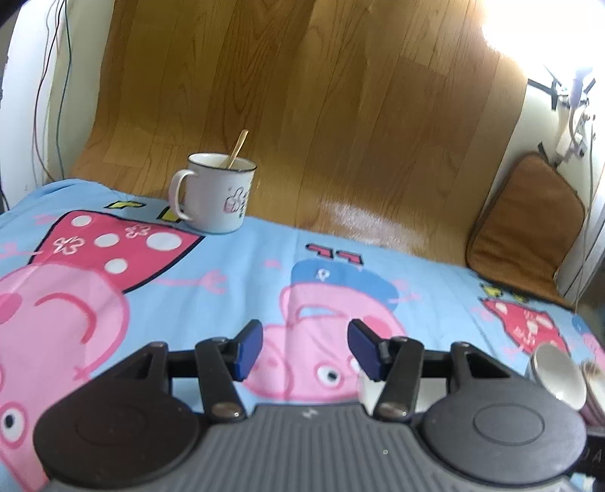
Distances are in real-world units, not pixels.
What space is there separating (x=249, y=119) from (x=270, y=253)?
23.2cm

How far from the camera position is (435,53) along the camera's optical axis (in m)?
0.335

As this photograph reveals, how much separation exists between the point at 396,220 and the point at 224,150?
0.325 m

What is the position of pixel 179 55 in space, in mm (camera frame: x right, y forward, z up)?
(-210, 327, 327)

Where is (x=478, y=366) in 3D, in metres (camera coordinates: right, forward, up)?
(0.056, 0.076, -0.035)

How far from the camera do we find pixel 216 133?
40.9 cm

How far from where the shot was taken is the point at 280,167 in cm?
44.3

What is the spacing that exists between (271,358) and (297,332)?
0.040 metres

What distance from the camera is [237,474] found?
39mm

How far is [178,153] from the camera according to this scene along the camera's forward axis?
408 mm

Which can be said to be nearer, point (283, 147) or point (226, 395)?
point (226, 395)

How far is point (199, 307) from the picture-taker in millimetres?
224

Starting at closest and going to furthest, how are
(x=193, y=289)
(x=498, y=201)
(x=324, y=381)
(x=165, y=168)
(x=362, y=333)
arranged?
(x=362, y=333), (x=324, y=381), (x=193, y=289), (x=165, y=168), (x=498, y=201)

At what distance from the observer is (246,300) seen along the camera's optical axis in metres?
0.251

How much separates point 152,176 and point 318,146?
0.906 feet

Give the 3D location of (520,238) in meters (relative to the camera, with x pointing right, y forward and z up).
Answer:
(0.473, 0.502, 0.047)

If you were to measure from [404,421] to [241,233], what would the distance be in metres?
0.337

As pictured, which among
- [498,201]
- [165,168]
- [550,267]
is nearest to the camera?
[165,168]

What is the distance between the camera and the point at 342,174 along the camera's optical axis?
0.456 metres

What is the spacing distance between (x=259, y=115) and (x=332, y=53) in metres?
0.155

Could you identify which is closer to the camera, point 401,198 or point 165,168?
point 165,168

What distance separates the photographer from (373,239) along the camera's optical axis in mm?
464

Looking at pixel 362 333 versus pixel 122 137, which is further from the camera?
pixel 122 137
